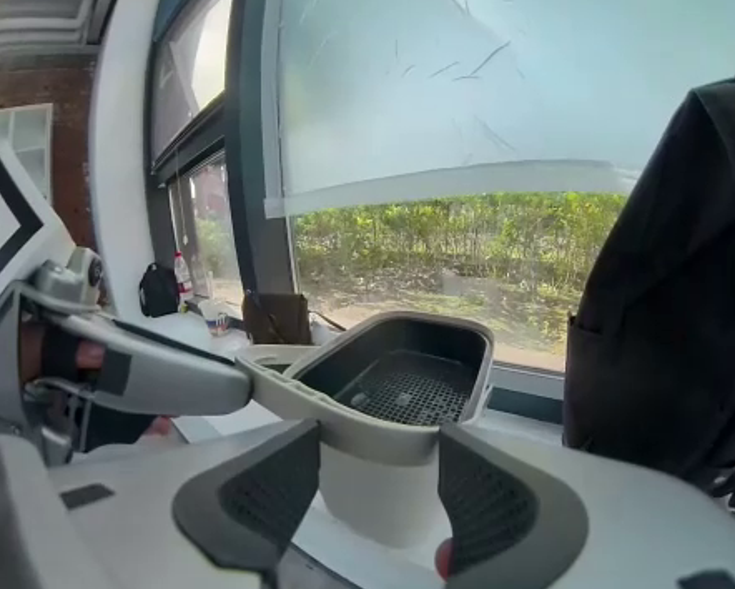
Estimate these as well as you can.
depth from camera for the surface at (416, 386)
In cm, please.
The surface at (416, 386) sits about 29.5 centimetres away.
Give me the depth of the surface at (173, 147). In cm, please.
The camera is 76.6 centimetres from the surface at (173, 147).
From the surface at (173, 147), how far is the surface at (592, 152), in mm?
~1249 millimetres
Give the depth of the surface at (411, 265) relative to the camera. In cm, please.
Its depth is about 52.9 centimetres.
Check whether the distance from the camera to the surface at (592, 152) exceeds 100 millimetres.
Yes.
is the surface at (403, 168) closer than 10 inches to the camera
No.
